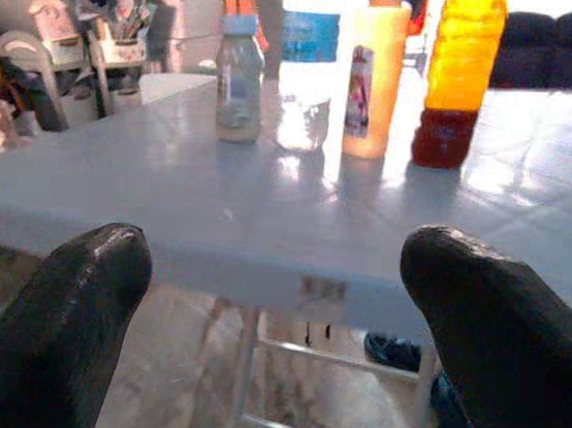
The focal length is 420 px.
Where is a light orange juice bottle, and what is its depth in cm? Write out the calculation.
Position in the image: (375, 68)
Edge pixels: (350, 72), (400, 80)
Size in pixels = sqrt((400 - 350)**2 + (80 - 72)**2) = 51 px
True size ~ 4.8 cm
Distance from the camera = focal length * true size / size in pixels = 420 * 4.8 / 51 = 39.5 cm
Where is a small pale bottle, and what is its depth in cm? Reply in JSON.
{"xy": [240, 78], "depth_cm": 45.3}
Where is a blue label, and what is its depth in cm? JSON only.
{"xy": [310, 39], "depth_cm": 40.6}
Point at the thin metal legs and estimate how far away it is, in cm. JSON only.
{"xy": [246, 365], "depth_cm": 85.9}
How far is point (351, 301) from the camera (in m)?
0.240
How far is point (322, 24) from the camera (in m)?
0.399
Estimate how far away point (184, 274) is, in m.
0.272
